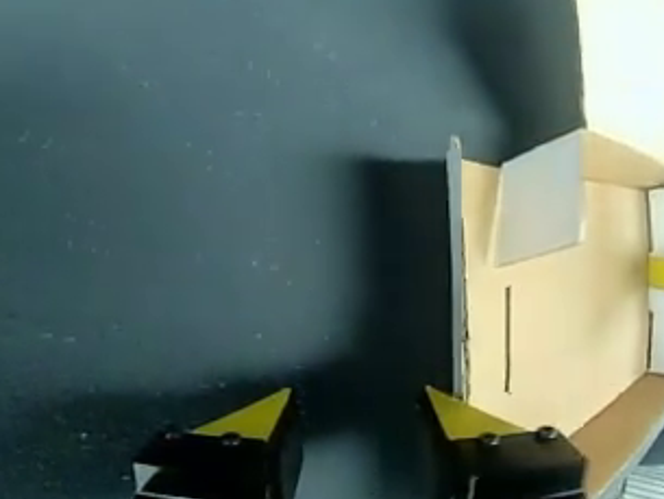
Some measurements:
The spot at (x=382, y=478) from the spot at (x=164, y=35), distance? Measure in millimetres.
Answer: approximately 144 millimetres
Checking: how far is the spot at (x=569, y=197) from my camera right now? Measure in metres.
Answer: approximately 0.137 metres
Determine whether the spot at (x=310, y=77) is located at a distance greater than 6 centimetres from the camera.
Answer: yes
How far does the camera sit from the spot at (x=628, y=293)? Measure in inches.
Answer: approximately 9.9 inches
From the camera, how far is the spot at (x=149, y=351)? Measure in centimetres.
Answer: approximately 9.8 centimetres
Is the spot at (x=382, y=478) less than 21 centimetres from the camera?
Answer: yes
